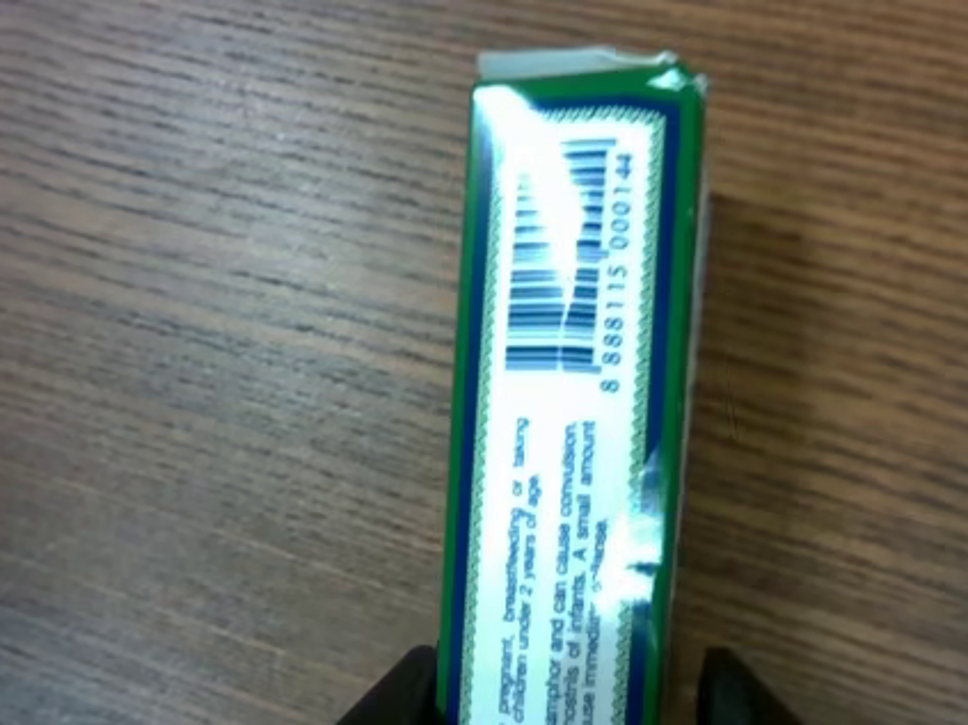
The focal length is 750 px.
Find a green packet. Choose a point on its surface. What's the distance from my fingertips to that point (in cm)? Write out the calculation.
Where the fingertips would meet: at (570, 682), depth ≈ 9.5 cm
Green packet: at (586, 186), depth ≈ 7.4 cm
Forward = object depth − fingertip depth = 7.4 − 9.5 = -2.1 cm
Right of the fingertips ≈ 0.2 cm
Down from the fingertips ≈ -5.7 cm
Distance = √(forward² + right² + down²) = √((-2.1)² + 0.2² + (-5.7)²) = 6.1 cm
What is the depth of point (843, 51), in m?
0.105
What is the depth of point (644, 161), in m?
0.074
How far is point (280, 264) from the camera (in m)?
0.117
